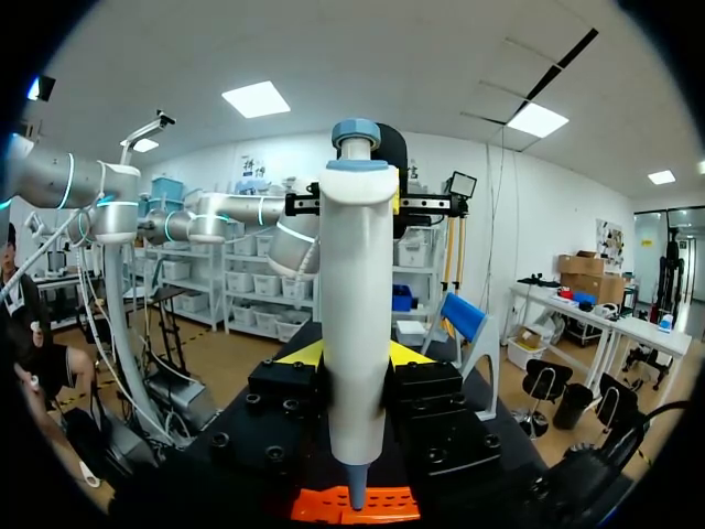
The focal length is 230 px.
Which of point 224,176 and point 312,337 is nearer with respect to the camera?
point 312,337

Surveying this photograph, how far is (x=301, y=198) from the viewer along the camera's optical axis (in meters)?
0.19

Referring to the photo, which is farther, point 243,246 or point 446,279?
point 243,246

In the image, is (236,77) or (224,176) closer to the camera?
(236,77)

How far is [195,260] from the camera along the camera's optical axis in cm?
290.1

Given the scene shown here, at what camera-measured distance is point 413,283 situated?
268.7cm

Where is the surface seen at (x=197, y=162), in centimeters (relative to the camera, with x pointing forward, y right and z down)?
(290.3, -260.3, -154.9)

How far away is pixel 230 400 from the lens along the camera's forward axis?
1.27 meters

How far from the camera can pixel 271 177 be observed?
280.1 cm

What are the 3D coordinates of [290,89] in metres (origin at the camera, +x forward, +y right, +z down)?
(1.794, -0.665, -1.660)

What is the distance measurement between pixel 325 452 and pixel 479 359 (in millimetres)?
2375

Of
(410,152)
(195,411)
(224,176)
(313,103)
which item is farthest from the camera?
(224,176)

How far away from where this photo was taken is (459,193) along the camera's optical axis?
187.7 cm

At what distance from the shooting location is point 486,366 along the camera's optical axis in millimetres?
1941

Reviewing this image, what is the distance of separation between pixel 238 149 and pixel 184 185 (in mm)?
1193

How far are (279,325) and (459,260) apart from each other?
196.5 cm

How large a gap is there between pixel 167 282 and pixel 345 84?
335.4 centimetres

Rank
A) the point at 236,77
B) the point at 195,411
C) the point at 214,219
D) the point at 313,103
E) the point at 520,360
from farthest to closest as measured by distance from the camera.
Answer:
1. the point at 313,103
2. the point at 520,360
3. the point at 236,77
4. the point at 195,411
5. the point at 214,219

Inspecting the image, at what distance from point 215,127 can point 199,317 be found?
8.299ft

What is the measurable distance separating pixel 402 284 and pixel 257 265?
1.82 metres

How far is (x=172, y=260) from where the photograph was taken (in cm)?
272.1

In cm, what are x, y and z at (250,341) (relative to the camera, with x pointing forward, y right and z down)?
(231.6, -120.8, 94.4)

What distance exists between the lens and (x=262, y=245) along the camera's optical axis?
236.7 cm
